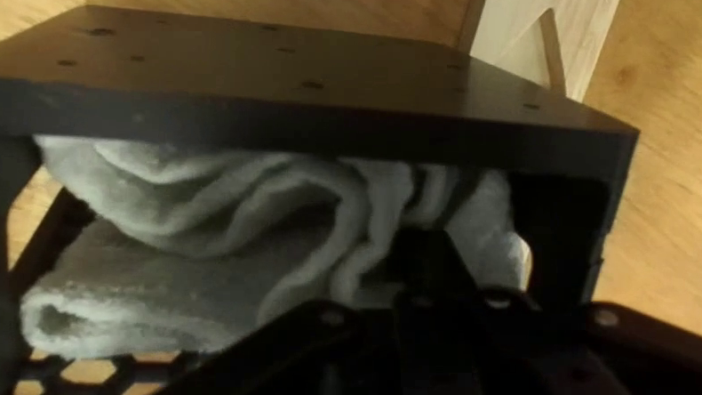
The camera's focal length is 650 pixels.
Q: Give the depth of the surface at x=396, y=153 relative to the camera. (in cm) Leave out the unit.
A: 12.8
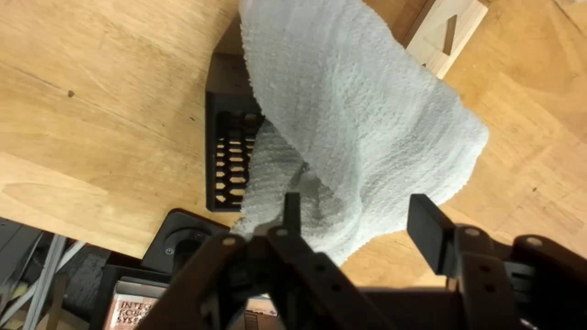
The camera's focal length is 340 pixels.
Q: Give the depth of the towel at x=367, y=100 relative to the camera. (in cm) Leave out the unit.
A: 18.0
